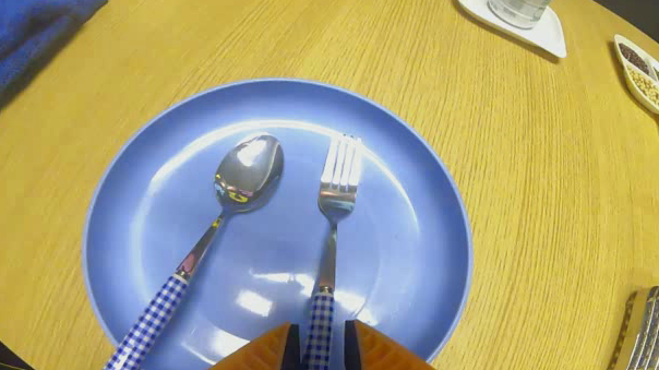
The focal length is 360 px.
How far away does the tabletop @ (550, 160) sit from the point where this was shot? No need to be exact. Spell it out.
twenty-five centimetres
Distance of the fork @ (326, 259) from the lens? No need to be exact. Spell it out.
eighteen centimetres
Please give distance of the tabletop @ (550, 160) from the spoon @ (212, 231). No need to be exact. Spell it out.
twenty-five centimetres
